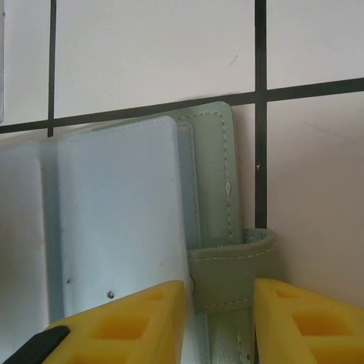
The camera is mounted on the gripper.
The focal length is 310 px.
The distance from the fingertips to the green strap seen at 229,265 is 1 cm.
